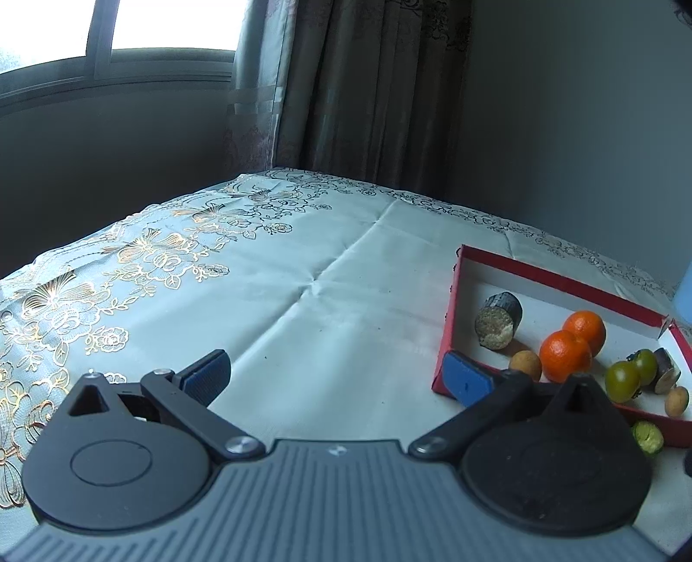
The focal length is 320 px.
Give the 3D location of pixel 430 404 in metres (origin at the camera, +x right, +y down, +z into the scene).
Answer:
(0.056, 0.078, 0.177)

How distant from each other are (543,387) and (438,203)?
0.555m

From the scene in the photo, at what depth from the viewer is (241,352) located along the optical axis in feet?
0.644

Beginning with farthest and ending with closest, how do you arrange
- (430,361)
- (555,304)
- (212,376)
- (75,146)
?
1. (75,146)
2. (555,304)
3. (430,361)
4. (212,376)

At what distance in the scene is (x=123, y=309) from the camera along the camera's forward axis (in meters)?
0.207

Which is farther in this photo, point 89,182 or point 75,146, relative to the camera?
point 89,182

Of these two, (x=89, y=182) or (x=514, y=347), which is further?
(x=89, y=182)

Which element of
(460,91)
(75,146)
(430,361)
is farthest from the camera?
(460,91)

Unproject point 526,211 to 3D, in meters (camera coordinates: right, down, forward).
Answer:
(0.731, -0.242, 1.074)

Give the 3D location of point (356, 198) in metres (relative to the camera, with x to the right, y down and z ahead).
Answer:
(0.033, -0.125, 0.521)

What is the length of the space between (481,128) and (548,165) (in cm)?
30.9

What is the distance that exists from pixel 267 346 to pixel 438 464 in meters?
0.165

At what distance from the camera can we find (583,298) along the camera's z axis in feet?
0.931

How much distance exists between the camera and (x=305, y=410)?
0.164 meters

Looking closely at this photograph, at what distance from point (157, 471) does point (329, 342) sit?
6.81 inches

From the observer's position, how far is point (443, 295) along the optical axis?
29.0 cm

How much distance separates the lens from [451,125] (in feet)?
3.784

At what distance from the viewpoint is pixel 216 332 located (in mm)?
208

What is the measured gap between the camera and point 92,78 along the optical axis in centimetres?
46.6

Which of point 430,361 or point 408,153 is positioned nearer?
point 430,361

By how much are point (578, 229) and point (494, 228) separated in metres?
0.752

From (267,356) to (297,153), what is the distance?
2.079ft

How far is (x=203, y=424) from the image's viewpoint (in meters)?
0.068
